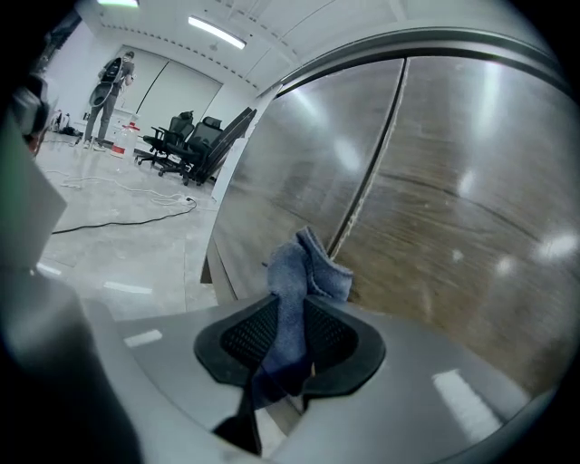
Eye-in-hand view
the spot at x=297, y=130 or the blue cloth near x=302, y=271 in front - The blue cloth near x=302, y=271.
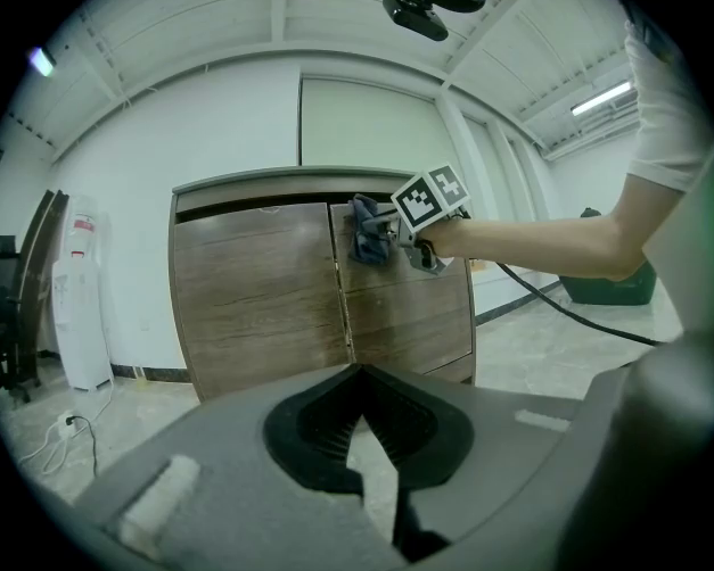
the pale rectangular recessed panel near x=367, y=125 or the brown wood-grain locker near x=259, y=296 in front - The brown wood-grain locker.
